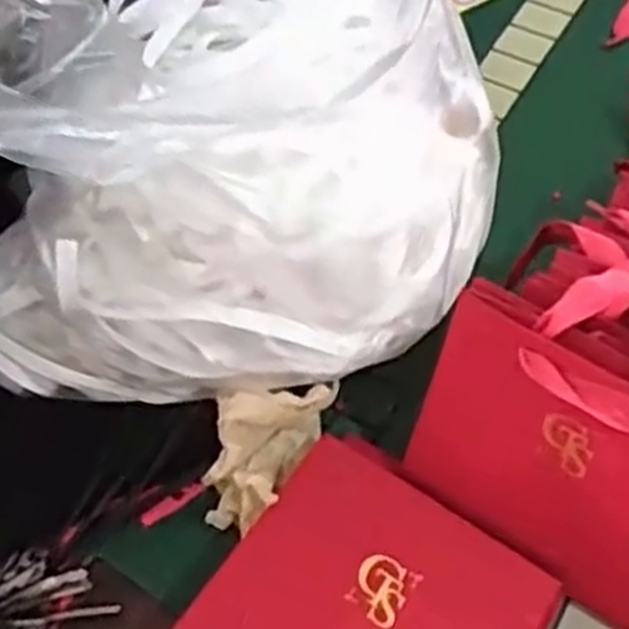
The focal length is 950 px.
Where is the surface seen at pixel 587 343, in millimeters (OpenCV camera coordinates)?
(118, 12, 412)

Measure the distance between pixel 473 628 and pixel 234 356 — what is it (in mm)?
169

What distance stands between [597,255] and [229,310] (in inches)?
8.11

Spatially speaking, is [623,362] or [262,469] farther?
[262,469]

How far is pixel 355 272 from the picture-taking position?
448 millimetres

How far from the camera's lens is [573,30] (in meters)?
0.697

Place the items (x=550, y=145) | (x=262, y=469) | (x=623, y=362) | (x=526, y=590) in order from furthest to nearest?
(x=550, y=145) > (x=262, y=469) > (x=526, y=590) > (x=623, y=362)

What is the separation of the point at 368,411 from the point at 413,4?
0.240 meters

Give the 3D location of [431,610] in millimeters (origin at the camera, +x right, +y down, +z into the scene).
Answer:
(55, 139, 464)

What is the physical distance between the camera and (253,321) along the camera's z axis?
0.439m

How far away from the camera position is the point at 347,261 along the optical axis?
44.4 centimetres

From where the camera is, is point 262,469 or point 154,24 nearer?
point 154,24

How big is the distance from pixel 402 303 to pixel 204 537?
18.0 cm

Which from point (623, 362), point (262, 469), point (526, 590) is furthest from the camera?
point (262, 469)

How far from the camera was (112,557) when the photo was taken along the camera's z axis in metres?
0.518

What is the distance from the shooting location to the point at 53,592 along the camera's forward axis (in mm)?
508

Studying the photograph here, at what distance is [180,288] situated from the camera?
439 mm

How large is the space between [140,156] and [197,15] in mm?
133

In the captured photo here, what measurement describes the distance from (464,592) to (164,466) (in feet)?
0.555

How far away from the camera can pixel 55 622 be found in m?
0.506

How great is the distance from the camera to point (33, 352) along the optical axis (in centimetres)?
51.8

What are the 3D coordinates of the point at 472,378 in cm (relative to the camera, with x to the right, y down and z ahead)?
(7.5, 3.0, 45.2)

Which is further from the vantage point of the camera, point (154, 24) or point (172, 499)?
point (172, 499)
